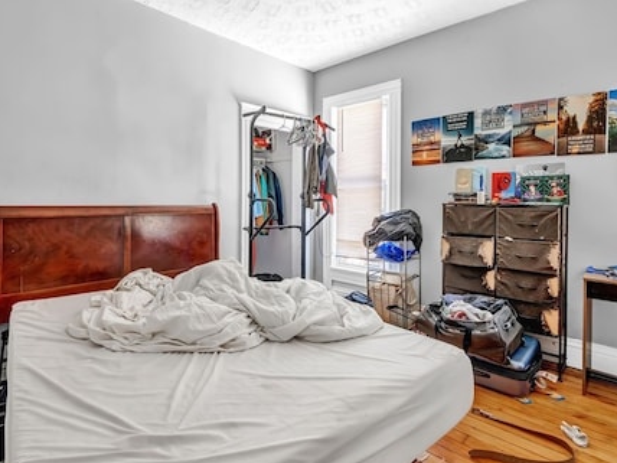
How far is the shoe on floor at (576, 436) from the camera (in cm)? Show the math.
Edge pixels: (562, 421), (587, 447)
Physical span ≈ 17.4 cm
Span in pixels = √((587 − 562)² + (447 − 421)²) = 36 px
Focal length ≈ 390 px
Distance = focal length × physical span / span in pixels = 390 × 17.4 / 36 = 188.5 cm
